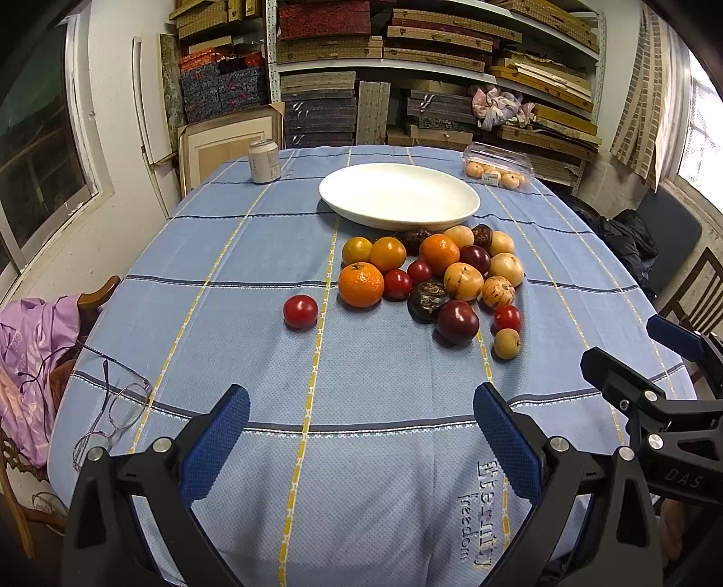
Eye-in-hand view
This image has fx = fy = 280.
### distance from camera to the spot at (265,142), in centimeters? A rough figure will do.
48 cm

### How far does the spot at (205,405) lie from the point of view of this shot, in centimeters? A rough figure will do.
21 cm

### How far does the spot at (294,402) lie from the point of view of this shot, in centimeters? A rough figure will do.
21 cm

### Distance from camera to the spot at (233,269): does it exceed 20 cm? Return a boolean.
True

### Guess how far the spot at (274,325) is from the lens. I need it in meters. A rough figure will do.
0.27 m

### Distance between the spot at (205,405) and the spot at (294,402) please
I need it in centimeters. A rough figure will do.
8 cm

